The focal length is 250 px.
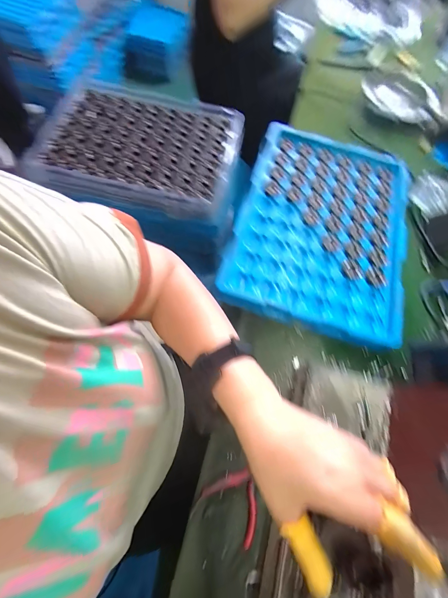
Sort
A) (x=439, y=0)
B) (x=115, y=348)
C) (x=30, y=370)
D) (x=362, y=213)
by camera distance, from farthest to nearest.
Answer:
(x=439, y=0)
(x=362, y=213)
(x=115, y=348)
(x=30, y=370)

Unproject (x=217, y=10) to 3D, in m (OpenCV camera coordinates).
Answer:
(-0.020, -0.828, 0.725)

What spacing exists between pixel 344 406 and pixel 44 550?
0.973 ft

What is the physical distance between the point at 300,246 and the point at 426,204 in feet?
0.93

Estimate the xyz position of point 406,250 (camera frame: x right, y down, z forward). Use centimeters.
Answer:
(30.7, -8.1, 42.5)

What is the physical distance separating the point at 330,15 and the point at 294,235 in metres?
0.75

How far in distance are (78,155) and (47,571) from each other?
1.955 feet

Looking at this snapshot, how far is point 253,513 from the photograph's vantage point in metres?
0.28

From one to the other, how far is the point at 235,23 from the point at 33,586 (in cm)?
115.8

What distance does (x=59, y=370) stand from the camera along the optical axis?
17.1 cm

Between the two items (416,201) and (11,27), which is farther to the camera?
(11,27)

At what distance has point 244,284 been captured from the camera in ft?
1.26

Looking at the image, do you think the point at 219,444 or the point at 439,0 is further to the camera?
the point at 439,0

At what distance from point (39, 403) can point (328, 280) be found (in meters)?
0.38

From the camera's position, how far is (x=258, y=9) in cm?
71.1

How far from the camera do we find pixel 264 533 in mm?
275

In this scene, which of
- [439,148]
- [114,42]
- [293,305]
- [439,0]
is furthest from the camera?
[114,42]

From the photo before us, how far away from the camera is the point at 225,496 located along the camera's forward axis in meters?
0.29

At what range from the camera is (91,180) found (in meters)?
0.48

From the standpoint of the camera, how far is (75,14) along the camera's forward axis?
1229 mm

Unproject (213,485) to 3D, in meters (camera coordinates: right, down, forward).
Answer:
(-0.012, 0.212, 0.287)

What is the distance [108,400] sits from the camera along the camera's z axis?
0.21m
